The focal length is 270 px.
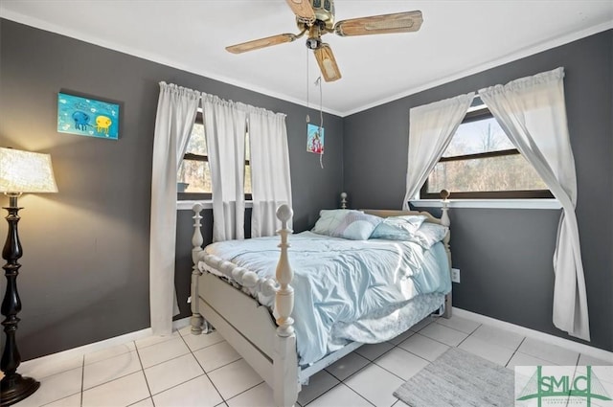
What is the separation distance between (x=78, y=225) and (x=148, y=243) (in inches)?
19.4

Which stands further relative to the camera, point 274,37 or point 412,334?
point 412,334

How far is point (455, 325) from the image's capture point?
8.05 ft

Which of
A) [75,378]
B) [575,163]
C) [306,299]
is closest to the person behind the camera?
[306,299]

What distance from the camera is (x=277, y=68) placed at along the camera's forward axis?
253 cm

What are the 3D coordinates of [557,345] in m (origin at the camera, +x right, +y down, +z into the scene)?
(1.97, 1.11, 2.09)

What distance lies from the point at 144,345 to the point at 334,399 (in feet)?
5.14

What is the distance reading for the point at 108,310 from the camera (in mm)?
2096

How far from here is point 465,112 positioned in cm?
257

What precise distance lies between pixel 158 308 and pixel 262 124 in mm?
2024

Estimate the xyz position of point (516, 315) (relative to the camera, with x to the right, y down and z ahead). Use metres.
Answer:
(1.82, 0.97, 2.30)

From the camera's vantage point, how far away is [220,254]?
81.4 inches

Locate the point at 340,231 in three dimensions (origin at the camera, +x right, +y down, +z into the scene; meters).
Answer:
(0.35, 0.29, 2.73)

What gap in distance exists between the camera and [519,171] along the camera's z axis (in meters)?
2.36

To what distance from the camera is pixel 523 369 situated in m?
1.80

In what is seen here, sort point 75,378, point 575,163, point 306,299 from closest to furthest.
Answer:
point 306,299 < point 75,378 < point 575,163

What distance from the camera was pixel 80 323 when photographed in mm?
1985

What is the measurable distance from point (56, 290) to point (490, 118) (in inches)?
153

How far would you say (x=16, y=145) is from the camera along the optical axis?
70.4 inches

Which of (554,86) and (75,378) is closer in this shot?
(75,378)

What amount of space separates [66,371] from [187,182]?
161cm

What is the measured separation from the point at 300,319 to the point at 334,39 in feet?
6.66

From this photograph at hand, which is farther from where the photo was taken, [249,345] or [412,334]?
[412,334]
